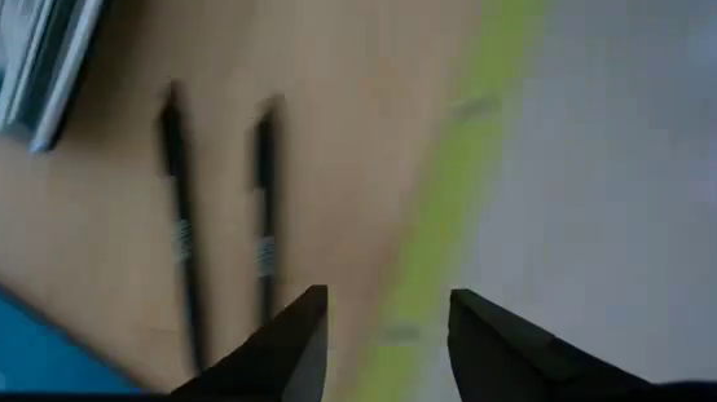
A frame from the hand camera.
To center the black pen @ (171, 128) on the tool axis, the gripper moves 0.091m to the left and 0.034m up.
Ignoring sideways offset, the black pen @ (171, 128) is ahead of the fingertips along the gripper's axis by 0.108m.
